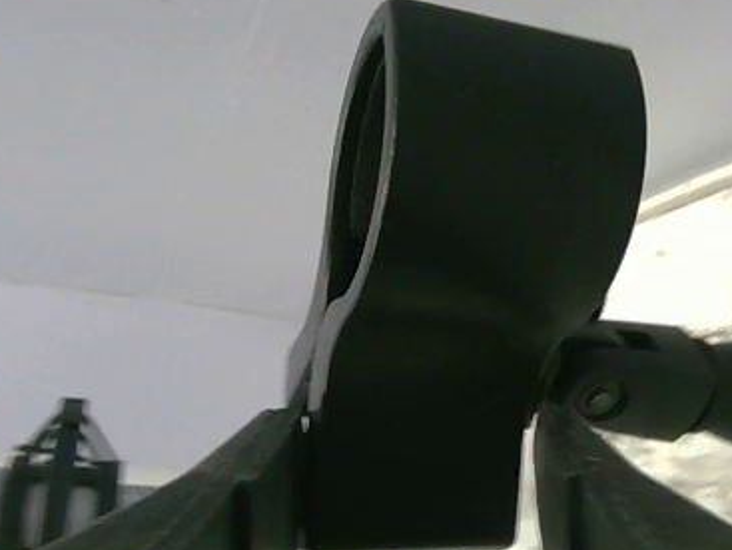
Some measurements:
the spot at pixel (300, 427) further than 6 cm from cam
yes

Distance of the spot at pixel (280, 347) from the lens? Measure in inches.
34.6 in

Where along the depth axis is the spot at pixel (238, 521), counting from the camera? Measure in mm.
100 mm

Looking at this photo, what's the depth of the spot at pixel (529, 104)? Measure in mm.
116 mm

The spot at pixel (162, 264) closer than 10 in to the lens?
no

